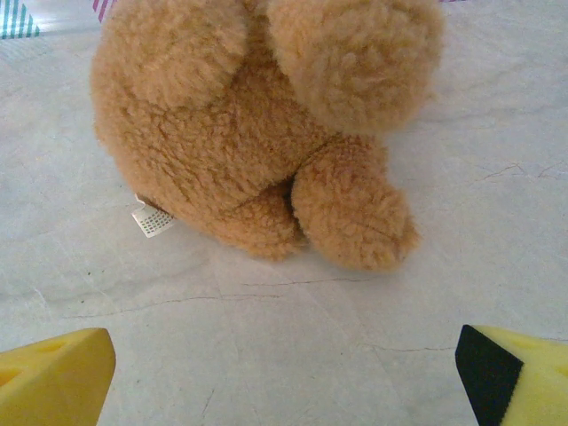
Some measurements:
Out of pixel (62, 390) and pixel (19, 108), which is closer in? Tell me briefly.
Answer: Pixel (62, 390), it seems.
How far is pixel (175, 291) from me, looking through this camera (cm)? Tell me briefly.
Answer: 18.5 cm.
what's the real distance pixel (316, 178) to pixel (334, 135)
Report lengths in cm. Tell me briefly.
Answer: Somewhere around 2.3 cm.
What distance separates pixel (316, 178) from the camera (cm)? Tell me briefly.
Answer: Roughly 16.2 cm.
What is the distance between the camera and pixel (25, 238) (cm)? Tell me briefly.
Answer: Roughly 22.3 cm.
Distance of pixel (126, 16) from the lens (cm)? Answer in a sentence.
Answer: Pixel (126, 16) sits about 12.4 cm away.
Distance, pixel (19, 108) to pixel (25, 238) (cm)? Answer in a sentence.
Answer: It's about 17.9 cm.
Depth reading at pixel (334, 135) (cm)? Tell me briefly.
Answer: About 16.5 cm.
